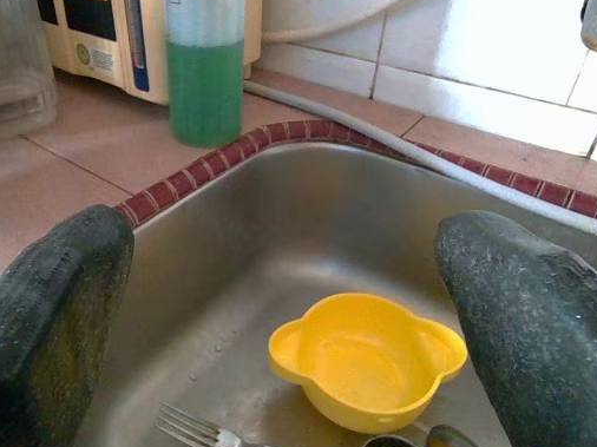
Operator: How far away does the yellow lobed dish sit from the point where this was shot? (Unit: cm) Just the number.
Robot: 37.8
Operator: What distance is there between the fork and the yellow lobed dish? (Unit: cm) Just the number.
Robot: 13.0
Operator: Judging by the image, how wide do you think the yellow lobed dish is? (Unit: cm) Just the number.
Robot: 10.7
